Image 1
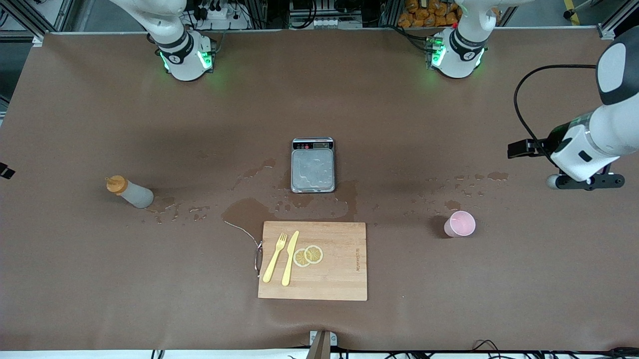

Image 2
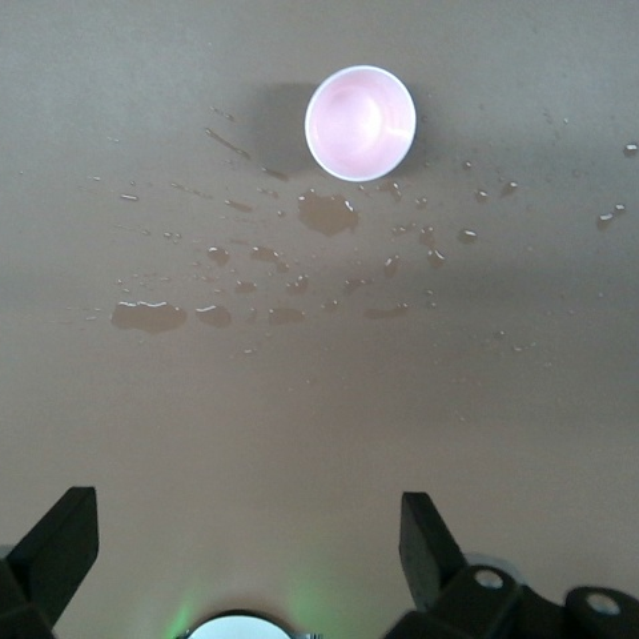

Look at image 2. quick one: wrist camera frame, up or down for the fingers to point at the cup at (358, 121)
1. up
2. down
1.
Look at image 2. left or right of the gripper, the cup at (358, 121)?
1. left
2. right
2.
